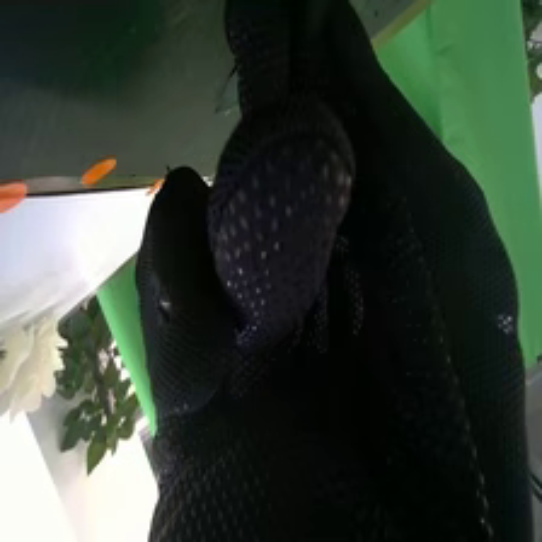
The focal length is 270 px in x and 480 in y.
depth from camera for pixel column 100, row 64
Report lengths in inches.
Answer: Around 2.8 inches.
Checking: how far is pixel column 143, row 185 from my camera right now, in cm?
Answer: About 16.9 centimeters.
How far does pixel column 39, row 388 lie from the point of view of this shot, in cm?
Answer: Around 25.6 centimeters.
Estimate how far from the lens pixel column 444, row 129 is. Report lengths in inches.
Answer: It's about 43.9 inches away.
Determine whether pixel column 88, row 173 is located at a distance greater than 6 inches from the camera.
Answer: No
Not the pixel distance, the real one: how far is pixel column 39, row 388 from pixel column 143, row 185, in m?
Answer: 0.189 meters
